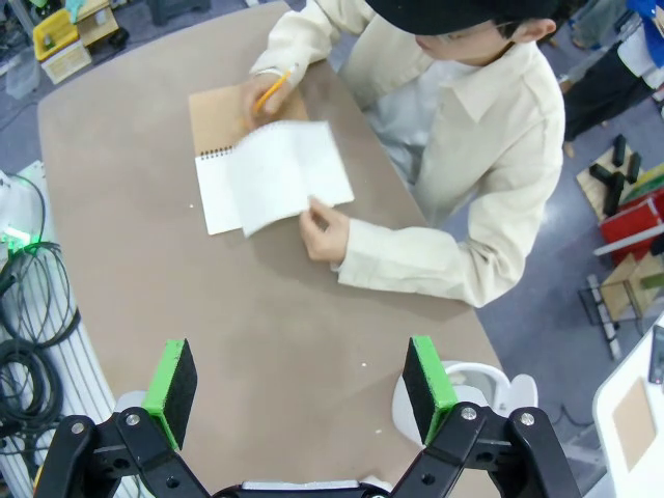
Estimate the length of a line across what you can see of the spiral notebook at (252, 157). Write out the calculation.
Actual span ≈ 24.1 cm
Edges: (196, 170), (333, 141)
Span in the image = √((333 − 196)² + (170 − 141)²) = 140 px
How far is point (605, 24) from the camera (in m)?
1.853
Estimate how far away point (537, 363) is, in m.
1.559
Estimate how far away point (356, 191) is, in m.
0.627
